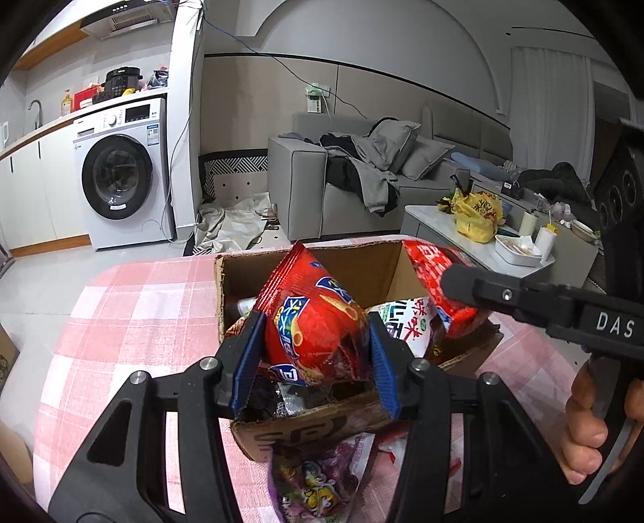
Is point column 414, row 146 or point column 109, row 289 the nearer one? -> Point column 109, row 289
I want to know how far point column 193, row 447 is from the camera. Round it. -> 4 cm
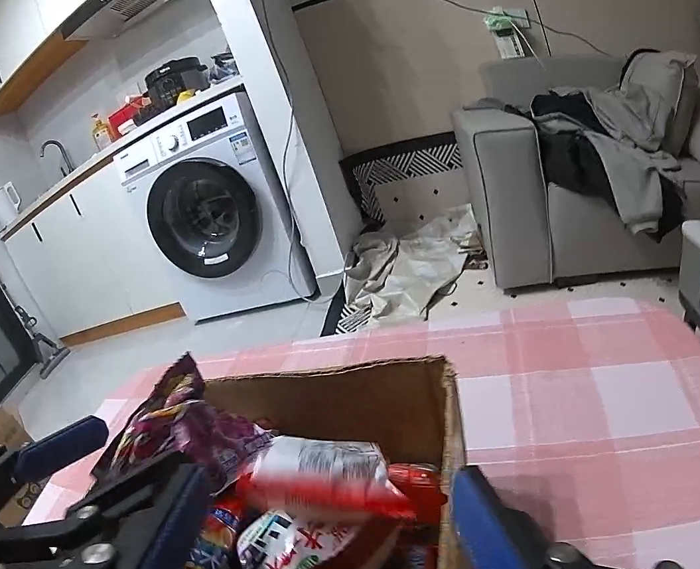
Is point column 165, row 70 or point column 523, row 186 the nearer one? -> Point column 523, row 186
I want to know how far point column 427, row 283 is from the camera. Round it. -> 161 cm
